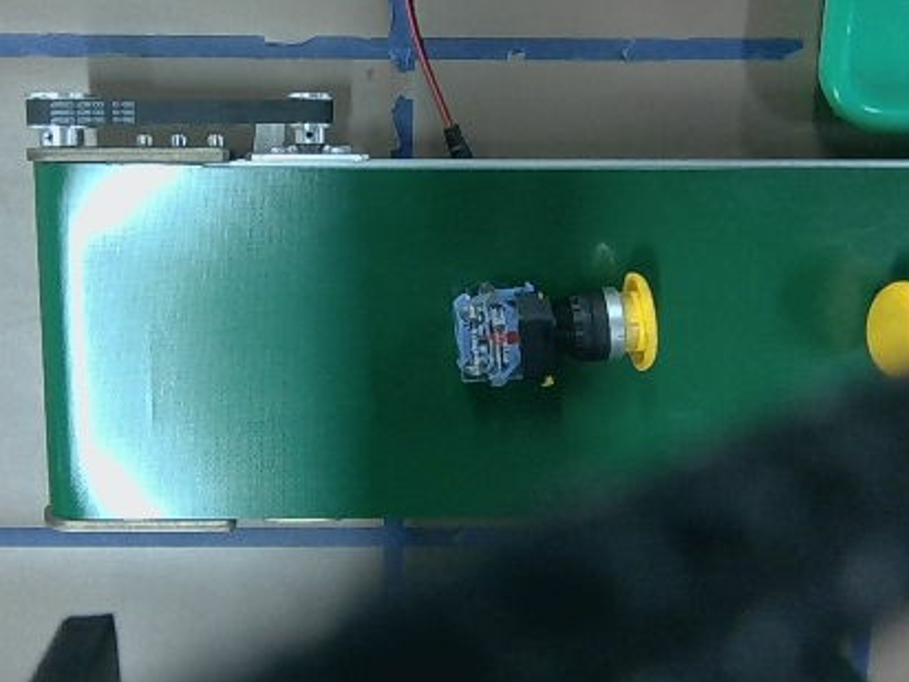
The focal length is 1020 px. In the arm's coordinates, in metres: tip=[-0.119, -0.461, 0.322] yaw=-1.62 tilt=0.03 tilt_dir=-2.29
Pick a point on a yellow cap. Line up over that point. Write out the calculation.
Yellow cap: pixel (901, 325)
Where the gripper would land: (363, 323)
Gap right in the picture ≈ 0.216 m
Gap up in the picture ≈ -0.004 m
Picture right, in the arm's axes = (cos(yaw), sin(yaw)) = (cos(-1.62), sin(-1.62)) = (-0.049, -0.999)
Picture up, in the arm's axes = (-sin(yaw), cos(yaw)) = (0.999, -0.049)
Move = gap right × picture right + gap up × picture up = 0.216 × (-0.049, -0.999) + (-0.004) × (0.999, -0.049) = (-0.015, -0.216) m
New position = tip + move = (-0.119, -0.461) + (-0.015, -0.216) = (-0.134, -0.677) m
Distance to move = √((-0.015)² + (-0.216)²) = 0.217 m
Already lined up (within 0.02 m)? 0.217 ≥ 0.02, so no
